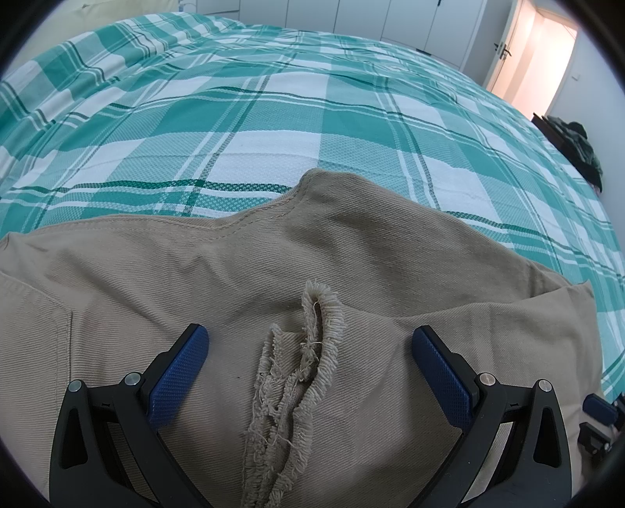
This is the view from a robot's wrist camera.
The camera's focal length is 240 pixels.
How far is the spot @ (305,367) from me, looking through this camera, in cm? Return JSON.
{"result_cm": 8.4}
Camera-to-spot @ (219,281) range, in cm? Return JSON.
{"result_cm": 10.8}
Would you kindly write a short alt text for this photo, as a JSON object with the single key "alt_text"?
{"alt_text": "A gripper with two fingers held over a garment with frayed edges, lying on a bed in a room with an open door."}
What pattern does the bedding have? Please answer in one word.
Plaid
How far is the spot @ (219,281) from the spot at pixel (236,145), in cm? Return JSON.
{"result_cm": 12.6}
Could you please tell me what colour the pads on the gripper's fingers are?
Dark blue
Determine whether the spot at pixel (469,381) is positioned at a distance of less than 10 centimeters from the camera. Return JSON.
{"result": true}
